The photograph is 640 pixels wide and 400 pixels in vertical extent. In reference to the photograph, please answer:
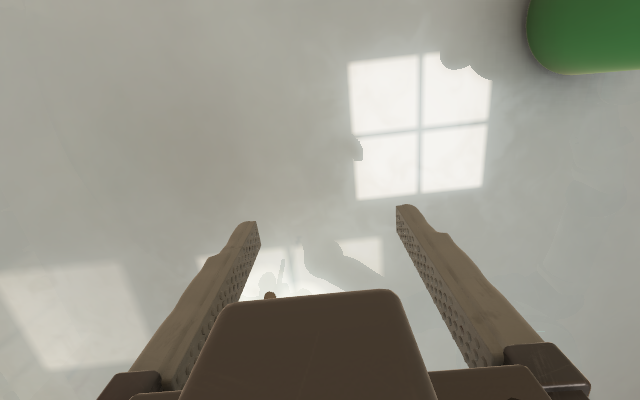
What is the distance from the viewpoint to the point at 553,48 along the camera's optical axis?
0.20m

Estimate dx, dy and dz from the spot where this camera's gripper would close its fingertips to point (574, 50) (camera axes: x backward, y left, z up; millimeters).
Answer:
(-21, -166, 115)

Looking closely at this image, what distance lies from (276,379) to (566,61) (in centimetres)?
27.6

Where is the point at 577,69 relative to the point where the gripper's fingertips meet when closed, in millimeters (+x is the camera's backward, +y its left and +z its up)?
(-38, -183, 110)

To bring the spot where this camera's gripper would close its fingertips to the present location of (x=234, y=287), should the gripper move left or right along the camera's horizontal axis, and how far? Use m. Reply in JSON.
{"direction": "left", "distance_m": 0.040}

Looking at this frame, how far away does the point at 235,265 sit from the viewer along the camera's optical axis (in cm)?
12.7

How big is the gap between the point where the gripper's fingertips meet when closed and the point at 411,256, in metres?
0.05

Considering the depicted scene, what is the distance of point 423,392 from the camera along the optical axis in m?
0.03

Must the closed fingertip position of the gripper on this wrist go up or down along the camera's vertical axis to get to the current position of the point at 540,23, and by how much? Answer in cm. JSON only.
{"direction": "up", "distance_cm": 14.2}

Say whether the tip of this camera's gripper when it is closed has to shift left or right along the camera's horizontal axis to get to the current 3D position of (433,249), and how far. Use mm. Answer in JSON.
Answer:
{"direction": "right", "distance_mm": 42}

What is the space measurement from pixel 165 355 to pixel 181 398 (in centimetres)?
5.7

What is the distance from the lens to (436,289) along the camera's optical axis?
0.11 m

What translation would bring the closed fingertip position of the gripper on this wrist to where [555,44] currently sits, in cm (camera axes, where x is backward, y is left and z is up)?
(-3.1, -16.1, 12.4)

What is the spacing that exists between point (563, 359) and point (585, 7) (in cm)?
21.0

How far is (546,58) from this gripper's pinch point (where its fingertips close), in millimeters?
213

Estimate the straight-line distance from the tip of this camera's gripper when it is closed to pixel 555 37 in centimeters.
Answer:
20.5

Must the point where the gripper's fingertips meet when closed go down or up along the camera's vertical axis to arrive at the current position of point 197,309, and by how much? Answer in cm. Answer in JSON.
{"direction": "down", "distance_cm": 2.2}

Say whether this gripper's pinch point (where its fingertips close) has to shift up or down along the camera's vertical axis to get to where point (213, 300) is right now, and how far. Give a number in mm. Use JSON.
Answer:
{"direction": "down", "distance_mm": 21}

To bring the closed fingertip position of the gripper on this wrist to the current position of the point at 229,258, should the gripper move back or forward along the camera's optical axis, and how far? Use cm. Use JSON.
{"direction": "back", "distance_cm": 3.9}

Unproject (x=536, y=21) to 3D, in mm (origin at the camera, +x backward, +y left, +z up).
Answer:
(-206, -157, 130)
